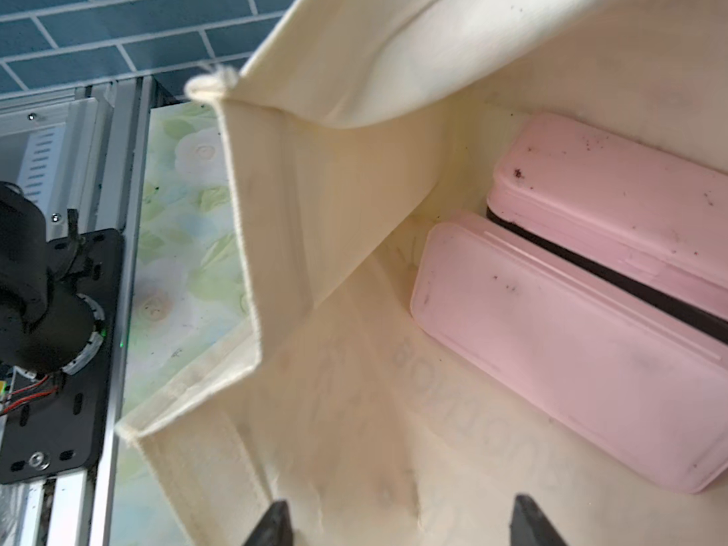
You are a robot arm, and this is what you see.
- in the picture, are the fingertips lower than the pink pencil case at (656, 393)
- Yes.
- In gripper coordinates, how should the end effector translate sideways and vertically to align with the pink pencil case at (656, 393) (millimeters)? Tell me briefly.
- Move 139 millimeters right and 76 millimeters down.
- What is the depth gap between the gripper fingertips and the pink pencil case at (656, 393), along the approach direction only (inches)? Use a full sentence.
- Only counting the approach direction, the pink pencil case at (656, 393) is forward of the fingertip plane by 4.6 inches.
